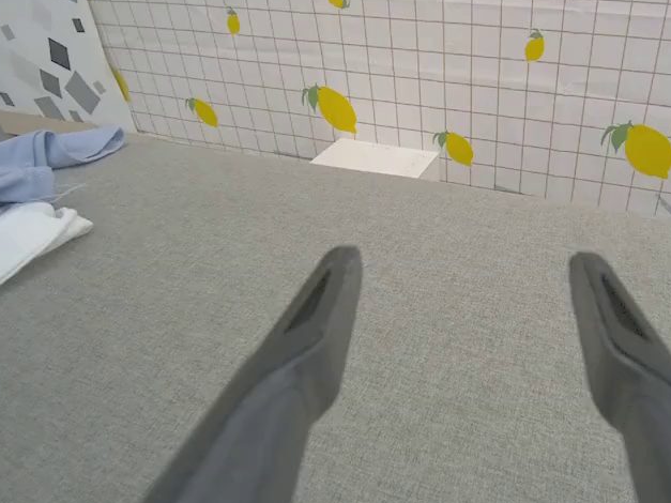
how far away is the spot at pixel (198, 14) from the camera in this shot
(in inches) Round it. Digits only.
43
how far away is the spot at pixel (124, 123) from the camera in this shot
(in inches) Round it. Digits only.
55
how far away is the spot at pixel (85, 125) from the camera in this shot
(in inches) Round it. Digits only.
59
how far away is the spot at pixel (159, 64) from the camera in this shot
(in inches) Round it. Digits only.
48
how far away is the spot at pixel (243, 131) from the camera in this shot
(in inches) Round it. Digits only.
48
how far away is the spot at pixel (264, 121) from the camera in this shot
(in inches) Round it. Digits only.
46
